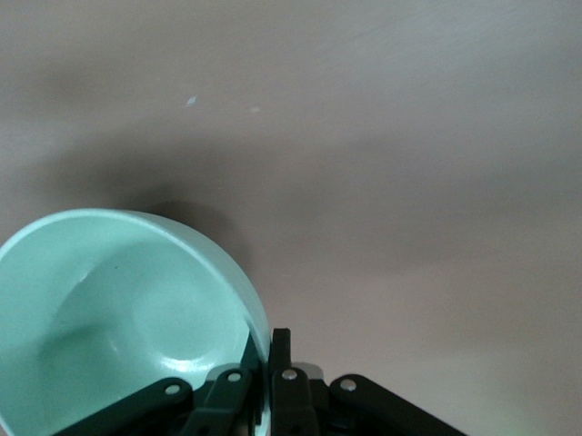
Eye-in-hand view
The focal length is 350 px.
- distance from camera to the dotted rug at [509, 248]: dotted rug not visible
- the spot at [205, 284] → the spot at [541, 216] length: 28cm
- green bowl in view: yes
